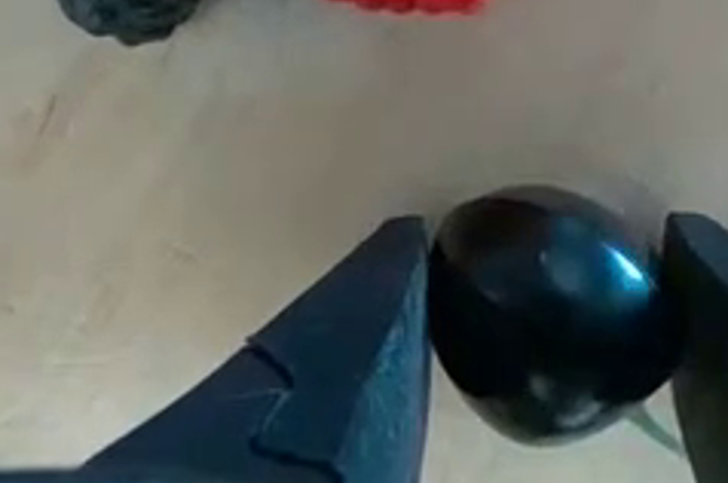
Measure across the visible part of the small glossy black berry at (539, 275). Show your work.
Actual size ≈ 2.4 cm
Opposite edges: (511, 190), (591, 431)
Size in pixels = sqrt((591 - 511)^2 + (431 - 190)^2) = 254 px
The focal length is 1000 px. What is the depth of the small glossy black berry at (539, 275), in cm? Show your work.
Distance from the camera = focal length * actual size / size in pixels = 1000 * 2.4 / 254 = 9.4 cm
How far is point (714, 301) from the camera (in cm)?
8.7
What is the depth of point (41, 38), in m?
0.104
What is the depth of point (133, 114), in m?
0.106
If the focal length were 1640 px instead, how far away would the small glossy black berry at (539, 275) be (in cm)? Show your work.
Distance from the camera = focal length * actual size / size in pixels = 1640 * 2.4 / 254 = 15.5 cm
